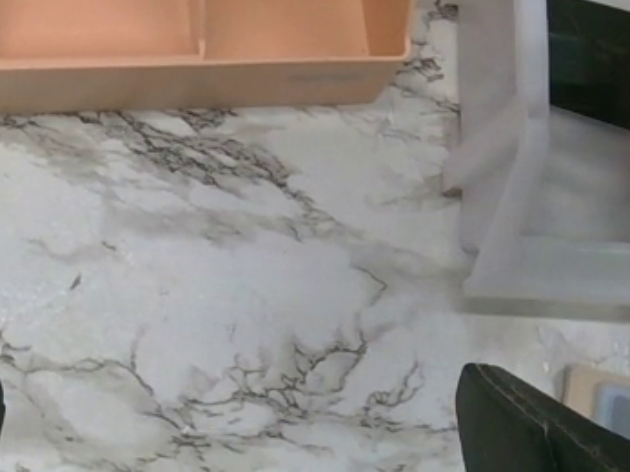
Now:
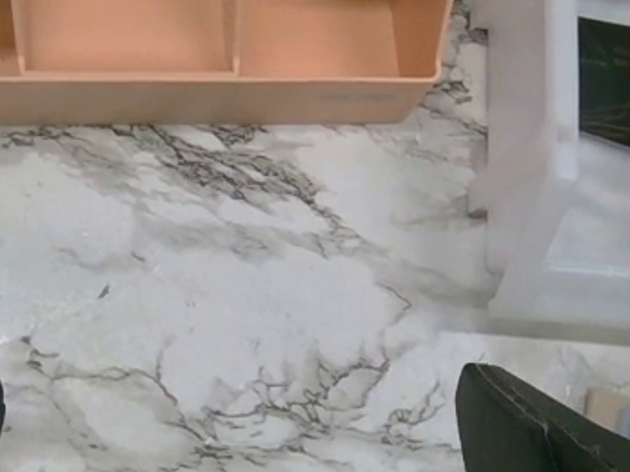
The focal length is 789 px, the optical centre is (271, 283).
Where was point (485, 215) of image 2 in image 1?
[459, 193]
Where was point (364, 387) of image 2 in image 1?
[341, 371]
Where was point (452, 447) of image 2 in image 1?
[432, 428]
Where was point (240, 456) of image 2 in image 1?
[218, 444]
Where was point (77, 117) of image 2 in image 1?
[42, 105]
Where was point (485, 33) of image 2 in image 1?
[455, 9]
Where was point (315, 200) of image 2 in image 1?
[287, 183]
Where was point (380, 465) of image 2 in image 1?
[359, 448]
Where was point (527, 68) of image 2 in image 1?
[497, 43]
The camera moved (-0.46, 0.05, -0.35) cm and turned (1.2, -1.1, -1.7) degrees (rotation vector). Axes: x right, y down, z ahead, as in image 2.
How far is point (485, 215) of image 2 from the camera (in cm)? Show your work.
Match in image 1: (459, 193)
Lens distortion: small
Corrected for the turn = (459, 193) rotated by (-1.2, 1.1, 1.7) degrees = (477, 215)
Disparity in x = 477 - 485 = -8 px, too small to triangulate
Estimated depth ≈ 35.0 cm
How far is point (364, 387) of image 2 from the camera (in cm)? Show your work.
Match in image 1: (341, 371)
Lens distortion: small
Corrected for the turn = (341, 371) rotated by (-1.2, 1.1, 1.7) degrees = (354, 390)
Disparity in x = 354 - 364 = -10 px
Pixels from centre = 354 - 271 = 83 px
Depth = (focal length * move right - pixels from centre * move ahead) / disparity = (789 * (-0.46) - 83 * (-0.35)) / (-10) = (-362.94 - (-29.05)) / (-10) = -333.89 / (-10) = 33.4 cm
